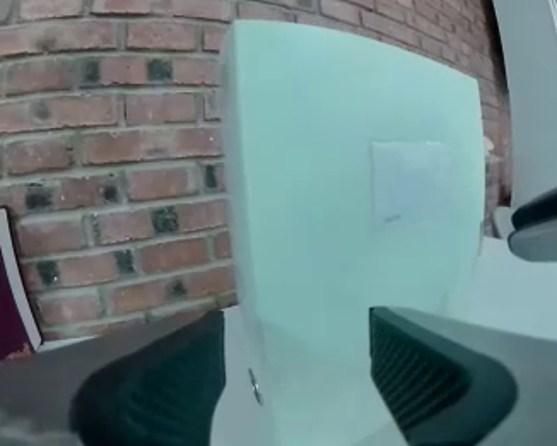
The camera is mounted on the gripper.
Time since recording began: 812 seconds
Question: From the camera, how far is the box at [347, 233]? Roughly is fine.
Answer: 0.15 meters

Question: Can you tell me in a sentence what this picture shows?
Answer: A gripper with two dark, ridged fingers is in front of a large pale mint-green block-shaped object, with a brick wall behind it.

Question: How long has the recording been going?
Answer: 812 seconds

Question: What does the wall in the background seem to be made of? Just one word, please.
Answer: Brick

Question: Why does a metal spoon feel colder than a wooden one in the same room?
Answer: Metal conducts heat away from your hand faster than wood does.

